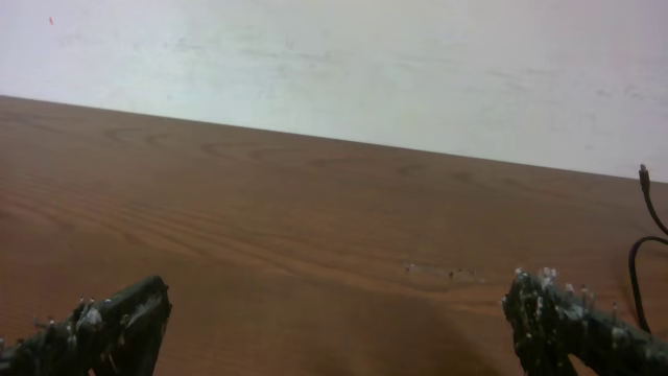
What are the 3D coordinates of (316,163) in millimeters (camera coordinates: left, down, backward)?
(22, -36, -539)

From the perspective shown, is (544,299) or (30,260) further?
(30,260)

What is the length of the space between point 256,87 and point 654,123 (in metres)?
0.639

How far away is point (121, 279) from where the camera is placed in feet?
1.049

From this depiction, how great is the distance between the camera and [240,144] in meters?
0.589

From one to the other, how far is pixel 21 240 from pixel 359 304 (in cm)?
36.4

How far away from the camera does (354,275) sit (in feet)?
1.105

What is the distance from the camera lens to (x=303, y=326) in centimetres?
28.5

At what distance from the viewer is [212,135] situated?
61.9cm

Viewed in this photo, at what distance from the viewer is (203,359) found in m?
0.256

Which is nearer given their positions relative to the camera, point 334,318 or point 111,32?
point 334,318

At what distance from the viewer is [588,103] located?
20.14 inches

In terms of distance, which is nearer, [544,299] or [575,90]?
[544,299]

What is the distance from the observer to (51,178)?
18.54 inches

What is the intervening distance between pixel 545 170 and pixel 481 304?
0.350 meters

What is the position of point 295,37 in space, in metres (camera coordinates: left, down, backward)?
(0.058, -0.247, -0.559)

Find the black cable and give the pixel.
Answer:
[631,262]

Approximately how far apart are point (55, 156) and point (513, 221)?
67.5 cm
